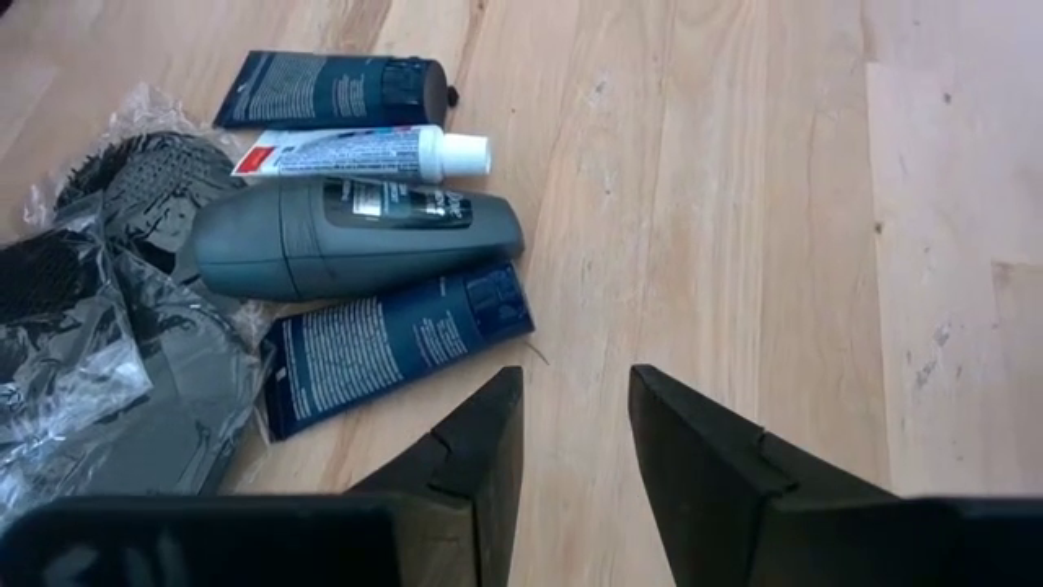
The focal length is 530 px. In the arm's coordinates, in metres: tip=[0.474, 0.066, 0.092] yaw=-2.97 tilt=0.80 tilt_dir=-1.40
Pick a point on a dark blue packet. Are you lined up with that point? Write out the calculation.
Dark blue packet: at (360, 348)
Spot straight below the gripper: (557, 452)
Gap right in the image ≈ -0.068 m
Gap up in the image ≈ 0.033 m
Image right, in the arm's axes = (cos(yaw), sin(yaw)) = (cos(-2.97), sin(-2.97)) = (-0.985, -0.171)
Image up, in the arm's axes = (-sin(yaw), cos(yaw)) = (0.171, -0.985)
Move = gap right × image right + gap up × image up = -0.068 × (-0.985, -0.171) + 0.033 × (0.171, -0.985) = (0.073, -0.021) m
New position = tip + move = (0.474, 0.066) + (0.073, -0.021) = (0.547, 0.045) m
Length of the move = √(0.073² + (-0.021)²) = 0.076 m
Lined up (within 0.02 m)? 0.076 ≥ 0.02, so no
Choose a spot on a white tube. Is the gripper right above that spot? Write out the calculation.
White tube: at (411, 154)
Spot straight below the gripper: (557, 452)
Gap right in the image ≈ -0.055 m
Gap up in the image ≈ 0.110 m
Image right, in the arm's axes = (cos(yaw), sin(yaw)) = (cos(-2.97), sin(-2.97)) = (-0.985, -0.171)
Image up, in the arm's axes = (-sin(yaw), cos(yaw)) = (0.171, -0.985)
Move = gap right × image right + gap up × image up = -0.055 × (-0.985, -0.171) + 0.110 × (0.171, -0.985) = (0.073, -0.099) m
New position = tip + move = (0.474, 0.066) + (0.073, -0.099) = (0.547, -0.033) m
Length of the move = √(0.073² + (-0.099)²) = 0.123 m
Lined up (within 0.02 m)? 0.123 ≥ 0.02, so no
